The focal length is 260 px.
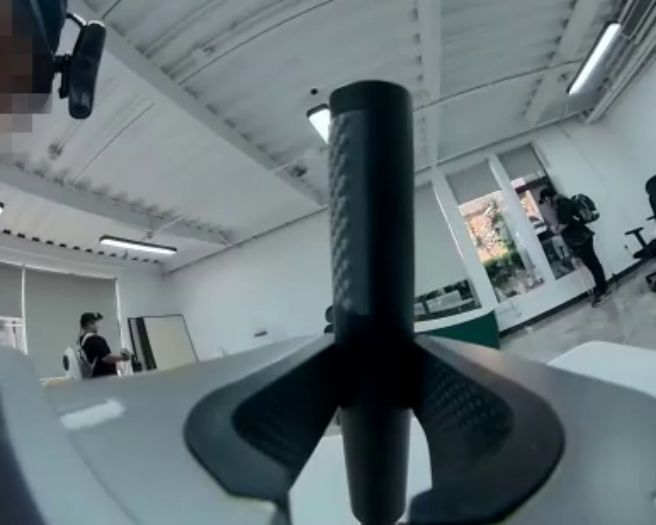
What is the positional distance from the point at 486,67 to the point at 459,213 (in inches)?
78.97

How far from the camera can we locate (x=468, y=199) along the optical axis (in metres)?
3.301

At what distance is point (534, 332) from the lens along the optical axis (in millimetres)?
2542

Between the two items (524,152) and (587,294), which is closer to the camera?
(587,294)

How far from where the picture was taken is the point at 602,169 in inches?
90.34

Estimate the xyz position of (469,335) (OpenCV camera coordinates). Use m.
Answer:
(1.534, 0.871, 2.576)

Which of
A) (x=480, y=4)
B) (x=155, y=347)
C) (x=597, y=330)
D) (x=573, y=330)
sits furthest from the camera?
(x=155, y=347)

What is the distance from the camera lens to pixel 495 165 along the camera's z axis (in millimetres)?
3092

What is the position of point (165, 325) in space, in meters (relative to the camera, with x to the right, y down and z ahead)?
(-2.959, 1.210, 4.486)

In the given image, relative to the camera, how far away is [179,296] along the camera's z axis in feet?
16.332

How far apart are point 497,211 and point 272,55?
3431 mm

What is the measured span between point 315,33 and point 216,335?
185.09 inches

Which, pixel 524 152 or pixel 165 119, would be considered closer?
pixel 165 119

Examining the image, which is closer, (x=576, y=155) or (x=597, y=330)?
(x=597, y=330)

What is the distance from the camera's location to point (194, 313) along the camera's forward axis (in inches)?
188.88

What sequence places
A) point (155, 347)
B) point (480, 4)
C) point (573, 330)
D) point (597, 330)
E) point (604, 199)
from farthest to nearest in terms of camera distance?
point (155, 347) > point (604, 199) > point (573, 330) > point (597, 330) > point (480, 4)

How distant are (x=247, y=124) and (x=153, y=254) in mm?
3632

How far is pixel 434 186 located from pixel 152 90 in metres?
3.513

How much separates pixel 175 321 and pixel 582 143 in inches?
302.43

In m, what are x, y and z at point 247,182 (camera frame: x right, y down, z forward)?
(-1.014, -0.947, 3.030)

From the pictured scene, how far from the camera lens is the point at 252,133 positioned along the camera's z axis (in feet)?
7.214

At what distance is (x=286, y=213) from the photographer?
3.990 meters

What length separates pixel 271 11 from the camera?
1.095 meters
